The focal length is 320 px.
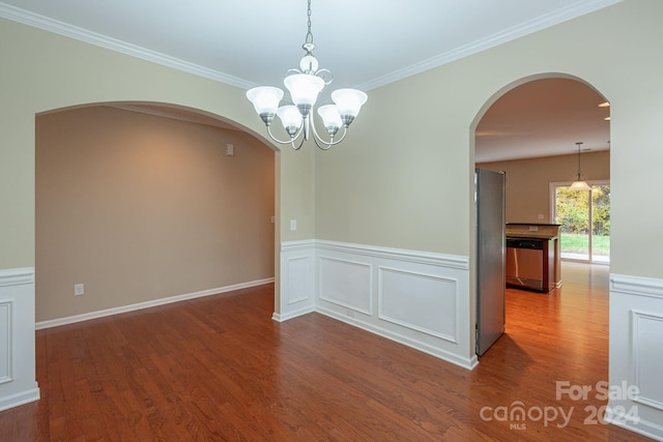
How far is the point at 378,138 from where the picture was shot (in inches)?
138

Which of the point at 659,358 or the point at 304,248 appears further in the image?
the point at 304,248

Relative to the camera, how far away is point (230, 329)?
3701mm

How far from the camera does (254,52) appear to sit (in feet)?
9.40

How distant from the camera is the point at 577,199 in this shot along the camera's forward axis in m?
8.25

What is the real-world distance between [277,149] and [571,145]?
6.56 metres

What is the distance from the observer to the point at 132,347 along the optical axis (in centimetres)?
324

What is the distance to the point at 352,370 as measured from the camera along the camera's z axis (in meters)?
2.80

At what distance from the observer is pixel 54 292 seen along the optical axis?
381 cm

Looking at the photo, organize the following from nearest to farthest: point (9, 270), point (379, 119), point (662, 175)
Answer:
point (662, 175)
point (9, 270)
point (379, 119)

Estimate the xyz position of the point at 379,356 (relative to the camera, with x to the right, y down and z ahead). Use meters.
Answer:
(0.45, 1.28, 3.05)

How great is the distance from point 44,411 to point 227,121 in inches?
113

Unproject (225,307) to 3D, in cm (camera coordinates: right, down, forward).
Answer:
(-147, 121, 448)

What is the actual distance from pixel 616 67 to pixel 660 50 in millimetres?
200

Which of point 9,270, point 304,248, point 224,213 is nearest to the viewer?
point 9,270

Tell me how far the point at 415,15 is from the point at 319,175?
2.25m

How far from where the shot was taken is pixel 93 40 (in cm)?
260

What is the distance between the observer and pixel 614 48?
2094 mm

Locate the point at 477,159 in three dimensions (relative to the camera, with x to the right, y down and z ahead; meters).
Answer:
(3.98, -1.67, 8.84)

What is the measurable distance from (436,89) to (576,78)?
1.07 m

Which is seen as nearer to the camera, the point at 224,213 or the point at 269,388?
the point at 269,388

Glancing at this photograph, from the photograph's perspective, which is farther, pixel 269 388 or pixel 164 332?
pixel 164 332

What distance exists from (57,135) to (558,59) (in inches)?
198
